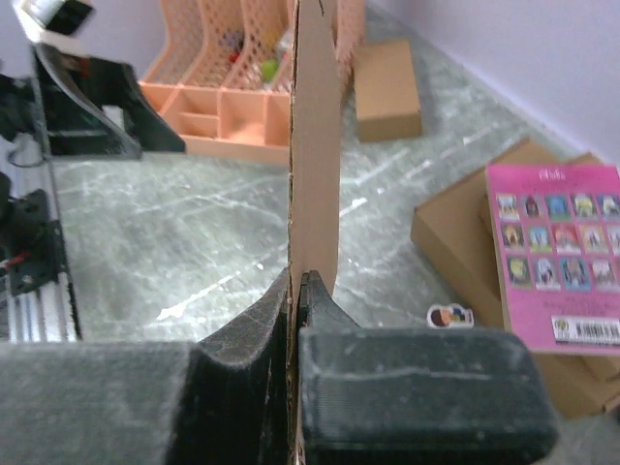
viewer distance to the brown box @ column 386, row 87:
58.4 centimeters
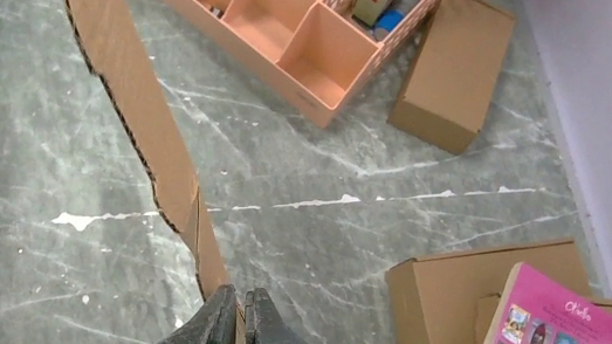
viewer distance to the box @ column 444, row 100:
50.7 centimeters
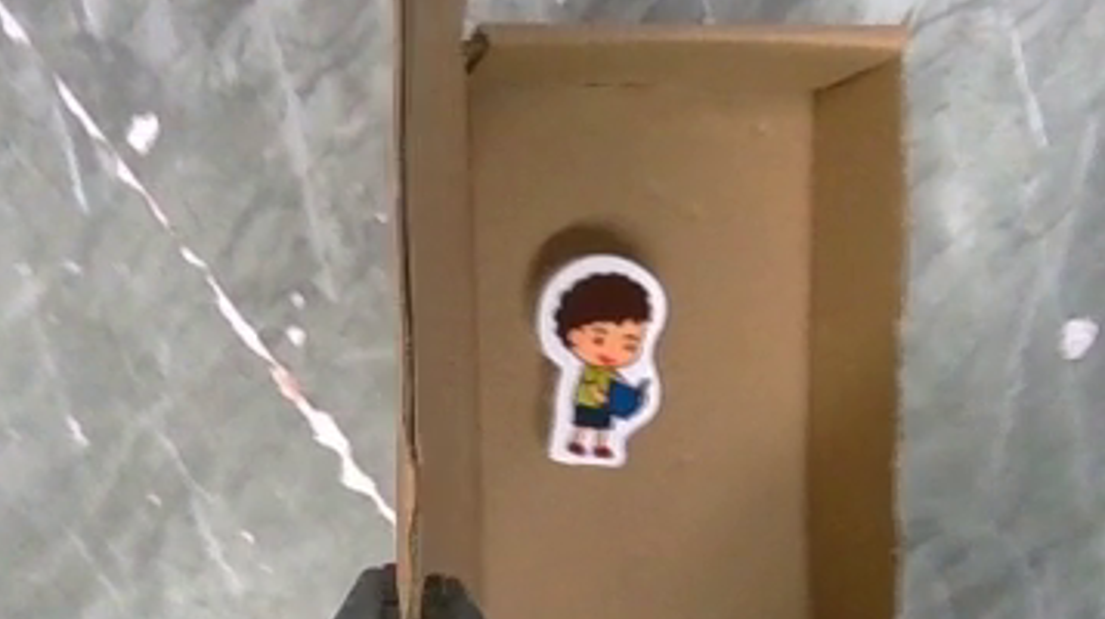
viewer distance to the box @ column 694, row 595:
31.4 centimeters
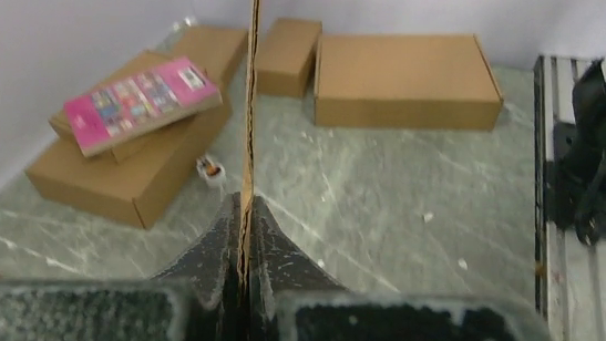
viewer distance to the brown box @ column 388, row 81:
65.1 centimeters
